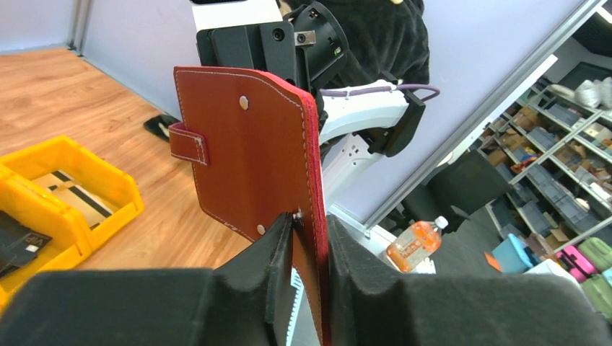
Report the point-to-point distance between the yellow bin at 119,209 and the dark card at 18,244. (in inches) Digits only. 5.9
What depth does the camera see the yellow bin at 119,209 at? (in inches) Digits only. 22.2
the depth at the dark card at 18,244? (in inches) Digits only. 16.9
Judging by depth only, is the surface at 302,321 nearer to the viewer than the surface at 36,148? no
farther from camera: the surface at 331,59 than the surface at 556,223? no
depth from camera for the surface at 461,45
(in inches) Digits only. 28.7
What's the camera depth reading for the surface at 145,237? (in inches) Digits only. 22.4
